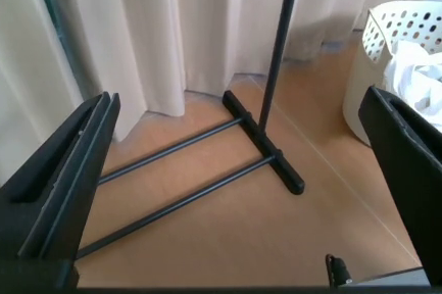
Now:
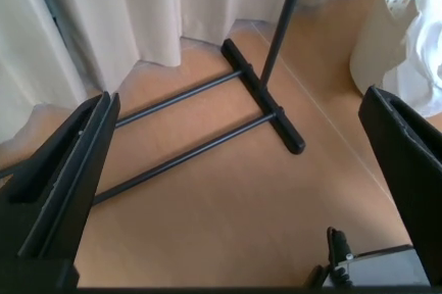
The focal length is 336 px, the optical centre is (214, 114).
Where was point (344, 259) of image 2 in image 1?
[343, 283]
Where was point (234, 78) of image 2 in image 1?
[234, 125]
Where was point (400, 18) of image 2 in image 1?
[378, 63]
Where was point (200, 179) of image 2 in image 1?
[204, 220]
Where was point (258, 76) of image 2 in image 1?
[257, 121]
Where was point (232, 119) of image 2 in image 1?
[234, 163]
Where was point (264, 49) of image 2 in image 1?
[262, 99]
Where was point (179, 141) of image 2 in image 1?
[183, 184]
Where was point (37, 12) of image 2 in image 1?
[59, 66]
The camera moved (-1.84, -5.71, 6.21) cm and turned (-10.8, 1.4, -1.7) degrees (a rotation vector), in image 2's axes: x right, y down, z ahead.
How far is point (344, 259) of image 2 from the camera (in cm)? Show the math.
In image 1: (343, 283)
Lens distortion: small
Without the rotation = (343, 283) rotated by (10.8, -1.4, 1.7) degrees = (321, 212)
Disparity in y = 212 - 259 = -47 px
Pixels from centre = 212 - 114 = 98 px
Depth = (focal length * move down - pixels from centre * move ahead) / disparity = (336 * (-5.71) - 98 * 6.21) / (-47) = (-1918.56 - 608.58) / (-47) = -2527.14 / (-47) = 53.8 cm
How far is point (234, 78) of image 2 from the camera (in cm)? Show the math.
In image 1: (234, 125)
Lens distortion: small
Without the rotation = (234, 125) rotated by (10.8, -1.4, 1.7) degrees = (227, 62)
Disparity in y = 62 - 78 = -16 px
Pixels from centre = 62 - 114 = -52 px
Depth = (focal length * move down - pixels from centre * move ahead) / disparity = (336 * (-5.71) - (-52) * 6.21) / (-16) = (-1918.56 - (-322.92)) / (-16) = -1595.64 / (-16) = 99.7 cm
